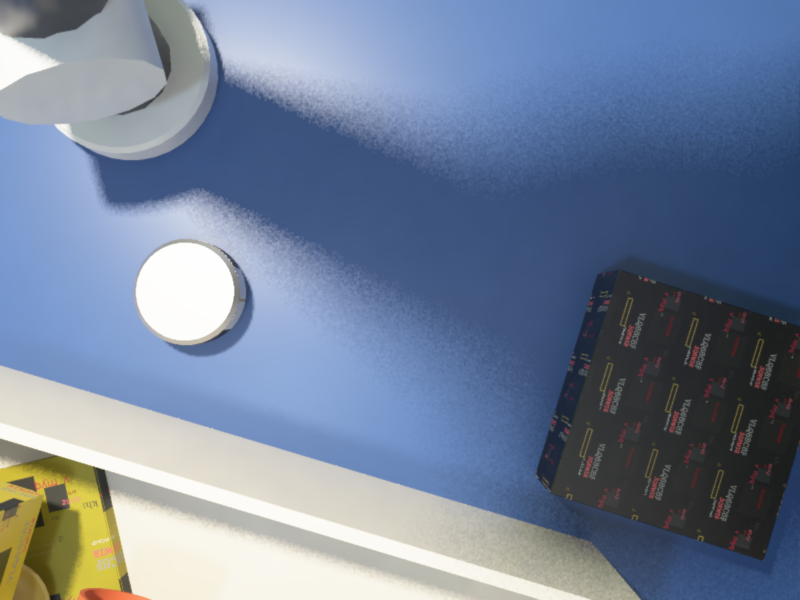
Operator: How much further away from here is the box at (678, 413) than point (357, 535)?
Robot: 10.2 cm
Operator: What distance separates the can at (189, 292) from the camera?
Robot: 62.9 cm
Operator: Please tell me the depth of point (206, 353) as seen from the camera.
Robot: 66.3 cm
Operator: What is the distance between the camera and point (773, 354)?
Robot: 59.4 cm
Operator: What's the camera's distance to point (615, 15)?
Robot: 66.9 cm
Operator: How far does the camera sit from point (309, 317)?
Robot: 66.4 cm
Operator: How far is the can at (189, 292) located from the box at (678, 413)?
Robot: 38.8 cm
